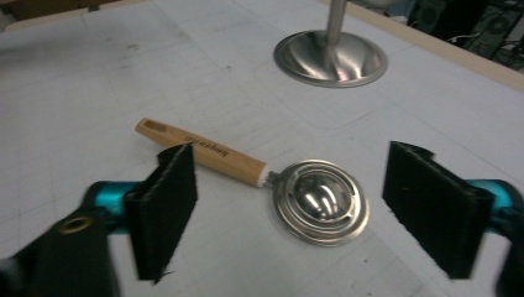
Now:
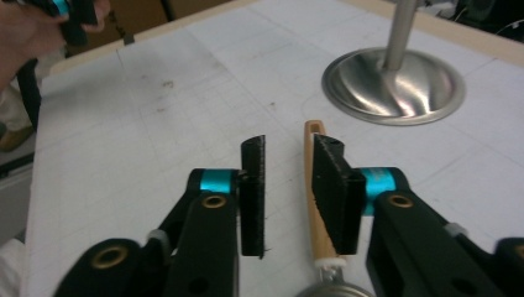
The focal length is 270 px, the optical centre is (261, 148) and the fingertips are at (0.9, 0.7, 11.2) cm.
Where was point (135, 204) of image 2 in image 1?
[95, 138]
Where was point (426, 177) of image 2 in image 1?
[347, 123]
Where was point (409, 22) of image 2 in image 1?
[342, 9]
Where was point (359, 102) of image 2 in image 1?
[302, 68]
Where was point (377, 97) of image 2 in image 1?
[319, 65]
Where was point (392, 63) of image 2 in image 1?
[331, 40]
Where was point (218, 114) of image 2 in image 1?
[179, 72]
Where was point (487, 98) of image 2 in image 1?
[403, 72]
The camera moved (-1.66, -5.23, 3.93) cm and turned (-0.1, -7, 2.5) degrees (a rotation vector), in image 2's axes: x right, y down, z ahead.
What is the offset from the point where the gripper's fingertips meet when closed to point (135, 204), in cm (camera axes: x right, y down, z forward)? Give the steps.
In image 1: (95, 138)
Lens distortion: small
Corrected for the turn = (95, 138) rotated by (0.1, 7, -2.5) degrees = (137, 144)
Shift in y = 144 - 204 = -60 px
Pixels from centre = 144 - 148 = -4 px
Depth = (focal length × move down - pixels from centre × move ahead) / shift = (270 × (-5.23) - (-4) × 3.93) / (-60) = (-1412.1 - (-15.72)) / (-60) = -1396.38 / (-60) = 23.3 cm
Right of the camera ≈ -11.0 cm
Down from the camera ≈ 4.9 cm
Offset = (right, down, depth) - fingertips = (-11.0, 4.9, 23.3) - (0.9, 0.7, 11.2) = (-11.9, 4.2, 12.1) cm
Between the fingers? no
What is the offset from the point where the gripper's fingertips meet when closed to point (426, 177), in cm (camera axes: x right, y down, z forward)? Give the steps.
In image 1: (347, 123)
Lens distortion: small
Corrected for the turn = (347, 123) rotated by (0.1, 7, -2.5) degrees = (384, 117)
Shift in y = 117 - 177 = -60 px
Pixels from centre = 117 - 148 = -31 px
Depth = (focal length × move down - pixels from centre × move ahead) / shift = (270 × (-5.23) - (-31) × 3.93) / (-60) = (-1412.1 - (-121.83)) / (-60) = -1290.27 / (-60) = 21.5 cm
Right of the camera ≈ 13.3 cm
Down from the camera ≈ 2.4 cm
Offset = (right, down, depth) - fingertips = (13.3, 2.4, 21.5) - (0.9, 0.7, 11.2) = (12.4, 1.7, 10.3) cm
Between the fingers? no
